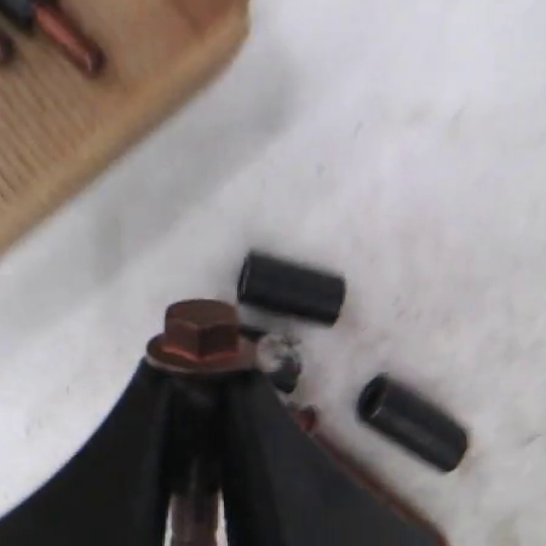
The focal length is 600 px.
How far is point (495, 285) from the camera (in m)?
0.237
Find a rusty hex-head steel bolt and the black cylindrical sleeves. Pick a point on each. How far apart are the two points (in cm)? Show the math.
Rusty hex-head steel bolt: at (200, 332), depth ≈ 10.2 cm
Black cylindrical sleeves: at (291, 287), depth ≈ 22.2 cm
Difference in the image plane ≈ 3.7 cm
Depth difference = 22.2 - 10.2 = 12.0 cm
Straight-line distance = √(difference in the image plane² + depth difference²) = √(3.7² + 12.0²) = 12.6 cm
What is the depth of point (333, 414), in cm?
23.3
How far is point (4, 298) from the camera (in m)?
0.229
